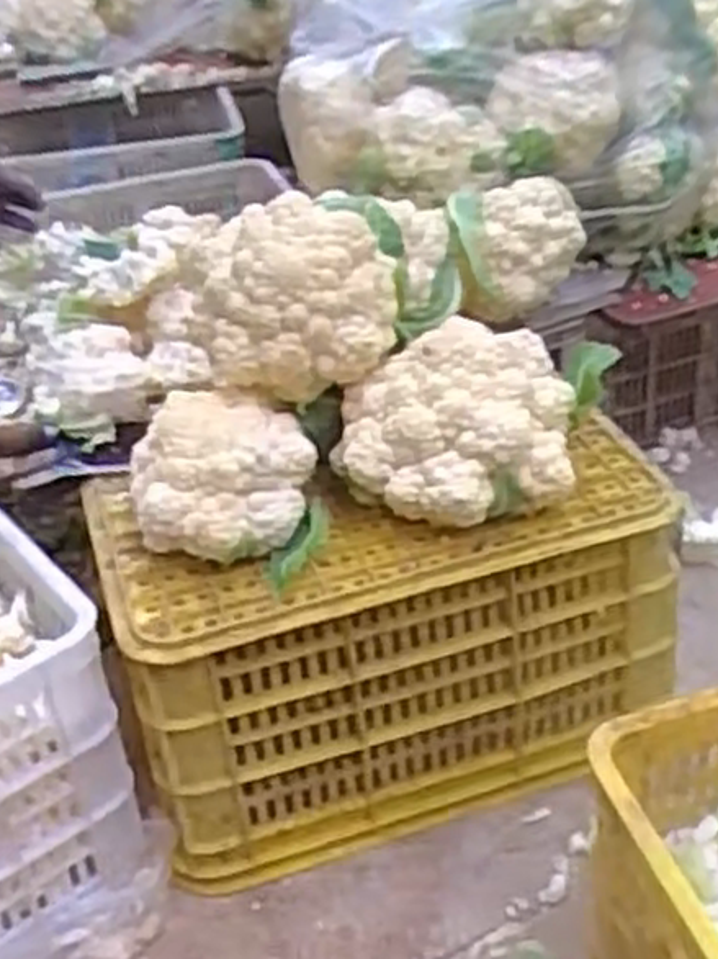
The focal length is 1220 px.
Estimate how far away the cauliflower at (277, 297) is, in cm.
109.9
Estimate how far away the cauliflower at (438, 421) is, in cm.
108.8
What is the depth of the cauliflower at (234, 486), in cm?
107.4
